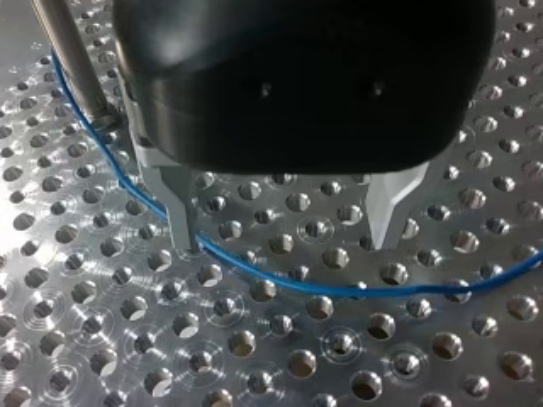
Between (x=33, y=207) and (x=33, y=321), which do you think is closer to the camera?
(x=33, y=321)

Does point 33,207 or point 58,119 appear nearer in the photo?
point 33,207

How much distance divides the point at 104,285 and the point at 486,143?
0.157m

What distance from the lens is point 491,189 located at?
0.645ft

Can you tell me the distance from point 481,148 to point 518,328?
0.248 feet

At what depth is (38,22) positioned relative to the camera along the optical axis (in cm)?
28.4

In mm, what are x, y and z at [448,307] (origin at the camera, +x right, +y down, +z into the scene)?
(57, 34, 169)

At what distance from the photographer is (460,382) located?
6.08 inches

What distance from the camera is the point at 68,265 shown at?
0.613ft

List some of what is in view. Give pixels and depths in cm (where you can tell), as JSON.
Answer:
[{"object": "upright post", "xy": [73, 70], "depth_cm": 20.2}, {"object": "blue cable", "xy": [304, 289]}]

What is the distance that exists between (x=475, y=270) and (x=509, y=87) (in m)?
0.095

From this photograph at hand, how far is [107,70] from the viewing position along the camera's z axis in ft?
0.834

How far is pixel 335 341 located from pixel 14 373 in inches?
4.11

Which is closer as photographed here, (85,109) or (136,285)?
(136,285)

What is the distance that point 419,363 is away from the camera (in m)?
0.158

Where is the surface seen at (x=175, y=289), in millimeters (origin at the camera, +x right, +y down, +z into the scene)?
(-34, 30, 179)

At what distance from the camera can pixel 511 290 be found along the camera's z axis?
171mm

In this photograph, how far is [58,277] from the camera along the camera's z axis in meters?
0.184
